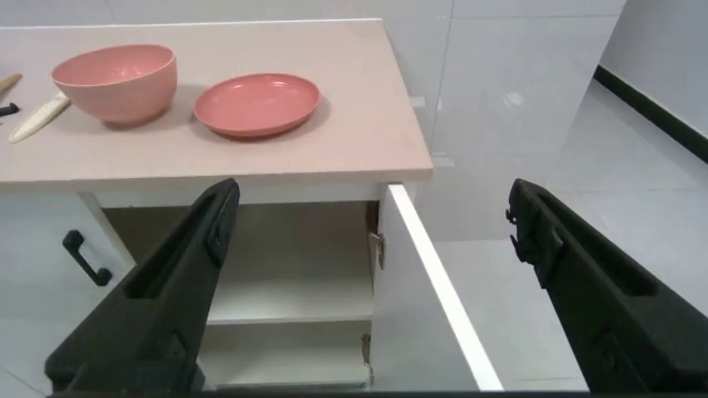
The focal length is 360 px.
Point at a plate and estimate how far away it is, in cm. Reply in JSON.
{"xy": [257, 105], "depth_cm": 50.5}
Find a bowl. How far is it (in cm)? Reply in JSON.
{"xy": [141, 86], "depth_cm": 43.7}
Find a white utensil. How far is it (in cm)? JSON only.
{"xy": [50, 110], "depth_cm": 49.7}
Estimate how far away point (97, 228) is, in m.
0.475
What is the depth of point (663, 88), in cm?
162.0
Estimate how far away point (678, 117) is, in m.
1.556
